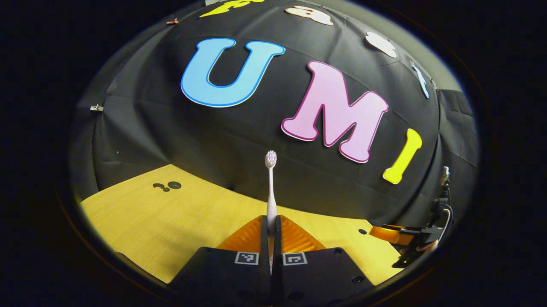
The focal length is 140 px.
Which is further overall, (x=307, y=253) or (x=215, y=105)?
(x=215, y=105)

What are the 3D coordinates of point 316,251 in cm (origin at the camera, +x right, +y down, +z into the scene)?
(2.8, 6.9, 6.5)

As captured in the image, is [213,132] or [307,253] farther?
[213,132]

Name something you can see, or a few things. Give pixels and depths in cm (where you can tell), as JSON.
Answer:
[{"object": "toothbrush", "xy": [271, 187]}, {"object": "yellow wooden desk", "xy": [170, 221], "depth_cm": 24.4}]

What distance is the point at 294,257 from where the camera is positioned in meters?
0.06

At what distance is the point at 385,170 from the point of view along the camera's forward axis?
1.430 ft

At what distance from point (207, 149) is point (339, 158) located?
46.2 cm

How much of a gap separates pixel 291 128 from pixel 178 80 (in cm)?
44.5

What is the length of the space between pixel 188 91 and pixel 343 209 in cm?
81.9

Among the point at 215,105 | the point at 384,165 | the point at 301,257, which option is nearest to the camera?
the point at 301,257

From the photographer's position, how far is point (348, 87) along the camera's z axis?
34.2 cm

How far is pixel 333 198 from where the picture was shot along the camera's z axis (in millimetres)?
500

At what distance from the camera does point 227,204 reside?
0.45 metres

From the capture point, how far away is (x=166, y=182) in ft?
1.29

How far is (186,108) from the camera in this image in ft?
1.23

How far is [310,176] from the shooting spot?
46.5 cm

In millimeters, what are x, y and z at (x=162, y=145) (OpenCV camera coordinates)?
(-463, -56, 443)

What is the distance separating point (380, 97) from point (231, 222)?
0.71m
